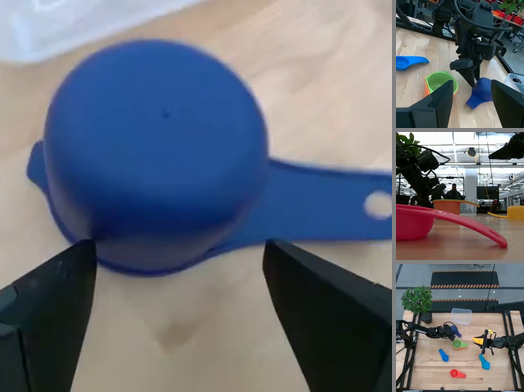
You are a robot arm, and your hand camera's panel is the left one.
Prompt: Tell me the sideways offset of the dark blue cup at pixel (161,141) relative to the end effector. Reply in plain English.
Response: Roughly 6 millimetres to the left.

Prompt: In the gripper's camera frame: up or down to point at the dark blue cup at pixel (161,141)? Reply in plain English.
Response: Camera frame says up.

